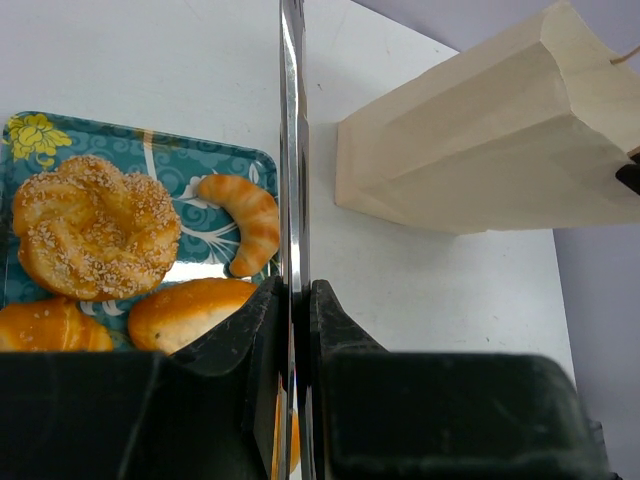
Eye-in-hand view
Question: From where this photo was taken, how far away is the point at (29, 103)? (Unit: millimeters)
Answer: 363

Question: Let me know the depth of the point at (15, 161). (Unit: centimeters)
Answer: 34.9

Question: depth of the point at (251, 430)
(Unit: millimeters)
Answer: 66

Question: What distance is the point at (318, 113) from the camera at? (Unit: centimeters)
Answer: 54.6

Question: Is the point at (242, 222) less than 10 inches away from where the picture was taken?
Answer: No.

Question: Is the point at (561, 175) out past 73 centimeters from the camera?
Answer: No.

